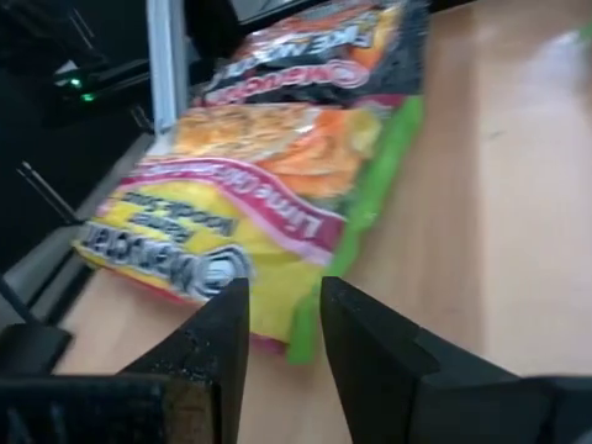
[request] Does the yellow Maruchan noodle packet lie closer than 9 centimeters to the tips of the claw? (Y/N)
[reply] Y
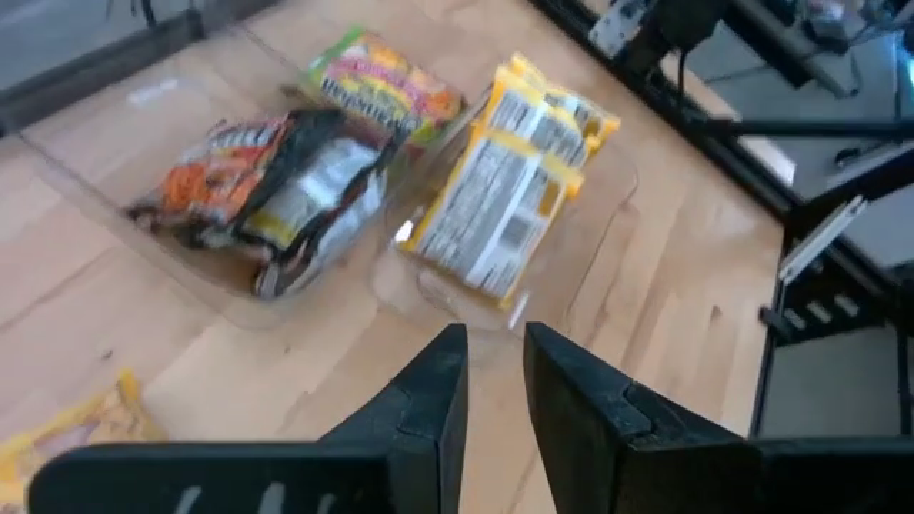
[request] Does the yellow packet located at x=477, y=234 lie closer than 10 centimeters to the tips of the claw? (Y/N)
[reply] N
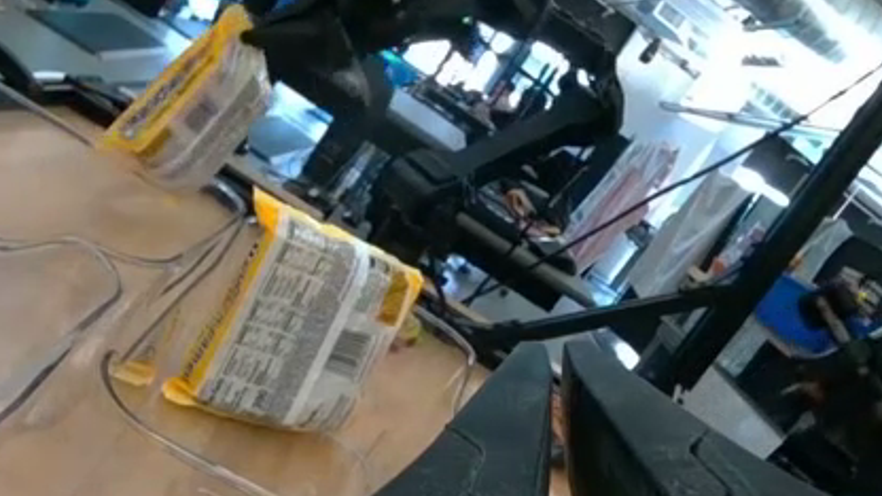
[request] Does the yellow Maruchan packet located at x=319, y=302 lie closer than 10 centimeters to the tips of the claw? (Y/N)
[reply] N
